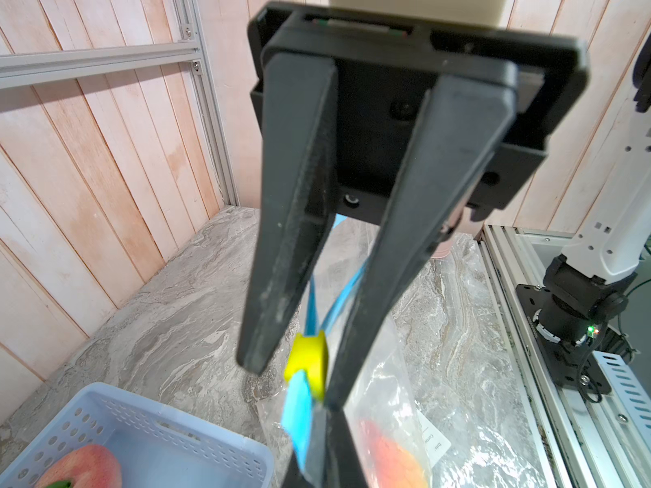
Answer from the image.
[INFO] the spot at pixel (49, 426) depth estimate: 28.9 cm.
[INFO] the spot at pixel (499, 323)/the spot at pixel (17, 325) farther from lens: The spot at pixel (499, 323).
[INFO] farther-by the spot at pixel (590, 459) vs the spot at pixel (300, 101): 25.4 cm.
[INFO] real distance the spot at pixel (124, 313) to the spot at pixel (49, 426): 24.0 cm.
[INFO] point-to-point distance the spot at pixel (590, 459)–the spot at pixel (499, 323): 19.2 cm.
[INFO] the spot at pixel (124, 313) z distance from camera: 50.7 cm.
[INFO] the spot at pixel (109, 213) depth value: 49.0 cm.
